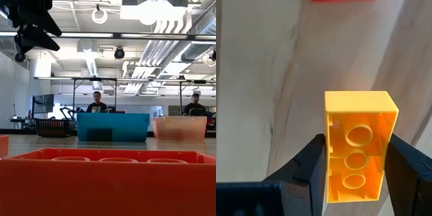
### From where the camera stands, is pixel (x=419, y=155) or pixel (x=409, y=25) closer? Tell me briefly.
Pixel (x=419, y=155) sits closer.

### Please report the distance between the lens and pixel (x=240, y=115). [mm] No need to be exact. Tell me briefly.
The camera is 127 mm from pixel (x=240, y=115).

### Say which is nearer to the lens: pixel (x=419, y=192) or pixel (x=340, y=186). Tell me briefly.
Closer: pixel (x=419, y=192)

